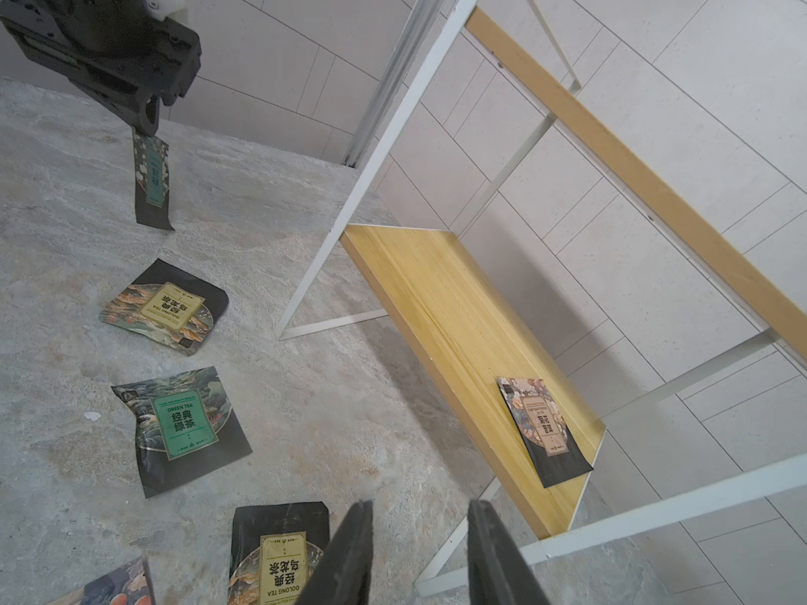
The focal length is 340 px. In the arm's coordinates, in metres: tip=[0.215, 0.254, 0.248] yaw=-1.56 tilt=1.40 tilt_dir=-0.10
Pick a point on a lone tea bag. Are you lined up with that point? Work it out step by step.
Lone tea bag: pixel (545, 430)
Where the gripper would land if lowered vertically: below the picture
Error right in the picture ≈ 0.174 m
Error up in the picture ≈ 0.136 m
Picture right, in the arm's axes = (cos(yaw), sin(yaw)) = (cos(-1.56), sin(-1.56)) = (0.011, -1.000)
Picture up, in the arm's axes = (-sin(yaw), cos(yaw)) = (1.000, 0.011)
Move = error right × picture right + error up × picture up = 0.174 × (0.011, -1.000) + 0.136 × (1.000, 0.011) = (0.138, -0.173) m
Goal = tip + move = (0.215, 0.254) + (0.138, -0.173) = (0.353, 0.081) m
Length of the move = √(0.138² + (-0.173)²) = 0.221 m
Lined up (within 0.02 m)? 0.221 ≥ 0.02, so no
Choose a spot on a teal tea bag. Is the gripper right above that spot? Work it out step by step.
Teal tea bag: pixel (152, 182)
Where the gripper would land if lowered vertically: below the picture
Error right in the picture ≈ -0.234 m
Error up in the picture ≈ 0.321 m
Picture right, in the arm's axes = (cos(yaw), sin(yaw)) = (cos(-1.56), sin(-1.56)) = (0.011, -1.000)
Picture up, in the arm's axes = (-sin(yaw), cos(yaw)) = (1.000, 0.011)
Move = error right × picture right + error up × picture up = -0.234 × (0.011, -1.000) + 0.321 × (1.000, 0.011) = (0.318, 0.238) m
Goal = tip + move = (0.215, 0.254) + (0.318, 0.238) = (0.533, 0.492) m
Length of the move = √(0.318² + 0.238²) = 0.397 m
Lined up (within 0.02 m)? 0.397 ≥ 0.02, so no
